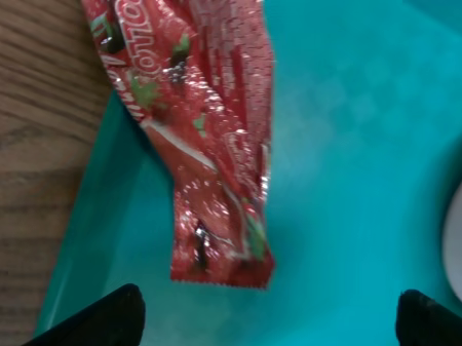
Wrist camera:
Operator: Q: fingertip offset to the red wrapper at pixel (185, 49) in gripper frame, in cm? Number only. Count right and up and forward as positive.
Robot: -2.8, +6.4, +4.7
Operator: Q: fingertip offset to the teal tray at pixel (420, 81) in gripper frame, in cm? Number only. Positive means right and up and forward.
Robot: +7.2, +4.7, +9.5
